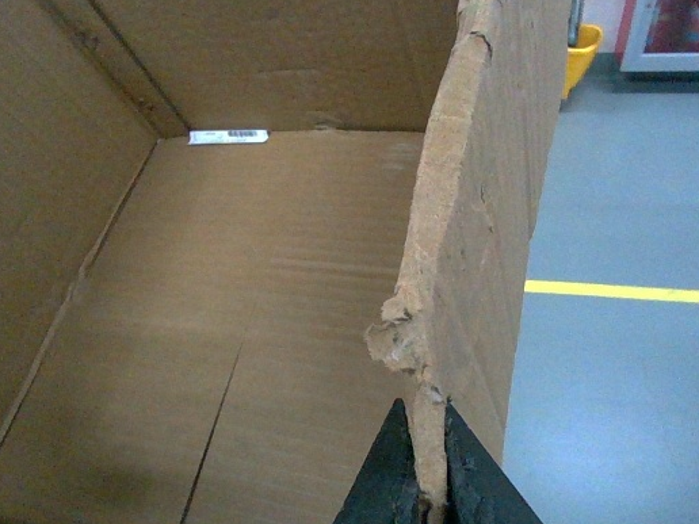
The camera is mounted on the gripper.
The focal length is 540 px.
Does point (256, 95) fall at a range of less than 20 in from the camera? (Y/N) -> Y
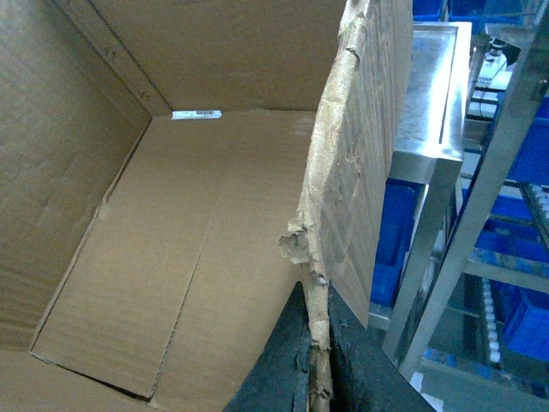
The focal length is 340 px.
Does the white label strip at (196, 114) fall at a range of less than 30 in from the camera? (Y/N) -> Y
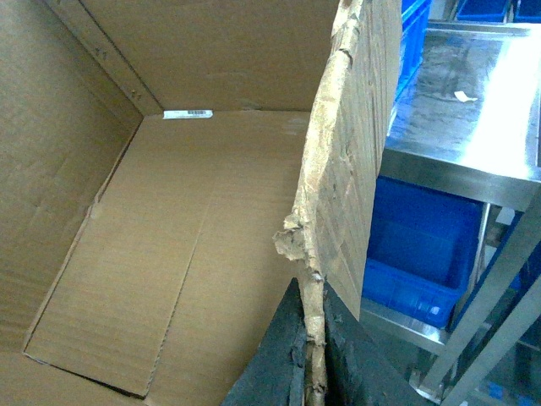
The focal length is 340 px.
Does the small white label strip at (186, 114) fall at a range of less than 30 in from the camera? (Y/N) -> Y
